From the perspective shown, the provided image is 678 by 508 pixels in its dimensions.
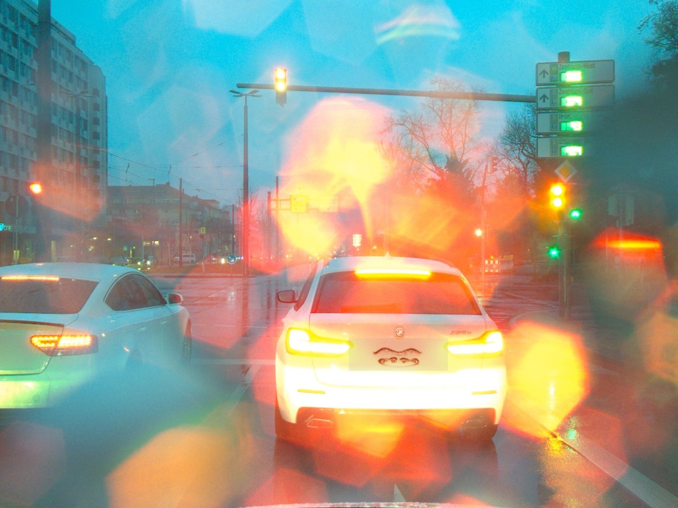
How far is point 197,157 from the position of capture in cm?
4821

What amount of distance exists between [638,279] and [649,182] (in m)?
2.17

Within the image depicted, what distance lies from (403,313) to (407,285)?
0.19 meters

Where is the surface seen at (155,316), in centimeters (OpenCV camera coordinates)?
(-184, 60, 689)

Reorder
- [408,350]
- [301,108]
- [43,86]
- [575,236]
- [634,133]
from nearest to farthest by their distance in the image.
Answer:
[408,350], [634,133], [43,86], [301,108], [575,236]

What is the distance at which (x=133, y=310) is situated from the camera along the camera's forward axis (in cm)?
622

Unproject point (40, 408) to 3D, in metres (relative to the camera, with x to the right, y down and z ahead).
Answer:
(-2.16, 1.06, 4.98)

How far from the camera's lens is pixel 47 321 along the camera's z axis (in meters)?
5.11

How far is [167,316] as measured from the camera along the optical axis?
727cm

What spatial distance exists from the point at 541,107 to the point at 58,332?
13745 millimetres

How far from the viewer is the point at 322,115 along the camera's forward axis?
68.2 meters

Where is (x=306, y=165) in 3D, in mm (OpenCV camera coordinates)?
(-3265, -8533, 68999)

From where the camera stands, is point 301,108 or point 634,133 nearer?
point 634,133

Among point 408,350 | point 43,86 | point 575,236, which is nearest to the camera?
point 408,350

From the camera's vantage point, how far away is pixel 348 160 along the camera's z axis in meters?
68.9

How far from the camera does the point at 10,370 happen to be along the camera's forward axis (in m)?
5.00

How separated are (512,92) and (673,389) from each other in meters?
9.71

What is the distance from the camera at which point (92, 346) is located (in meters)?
5.16

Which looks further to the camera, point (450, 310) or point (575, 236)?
point (575, 236)

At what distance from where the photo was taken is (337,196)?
6925cm

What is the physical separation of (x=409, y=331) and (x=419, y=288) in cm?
30

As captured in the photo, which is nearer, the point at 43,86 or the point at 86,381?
the point at 86,381

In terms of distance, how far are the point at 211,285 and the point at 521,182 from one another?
30593mm
